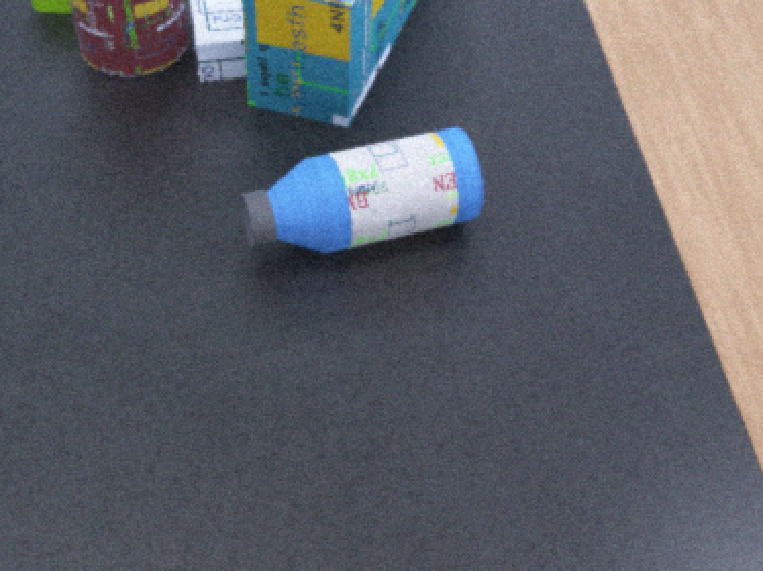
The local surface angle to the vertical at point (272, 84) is 0 deg.
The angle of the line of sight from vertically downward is 42 deg.
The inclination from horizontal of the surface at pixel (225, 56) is 90 deg.
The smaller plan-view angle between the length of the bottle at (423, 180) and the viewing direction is 68 deg.
